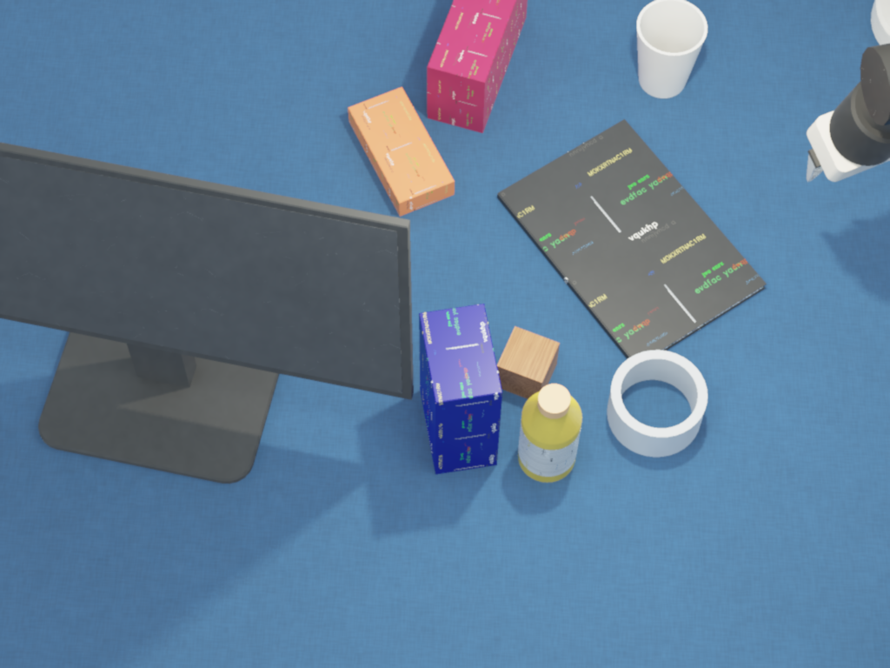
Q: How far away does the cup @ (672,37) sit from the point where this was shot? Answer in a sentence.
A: The picture puts the cup @ (672,37) at a depth of 2.04 meters.
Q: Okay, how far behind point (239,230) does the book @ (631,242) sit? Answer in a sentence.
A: The front-to-back separation from point (239,230) back to the book @ (631,242) is 0.41 meters.
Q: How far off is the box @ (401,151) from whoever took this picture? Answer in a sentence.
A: Along the camera's viewing axis, the box @ (401,151) is 1.99 meters out.
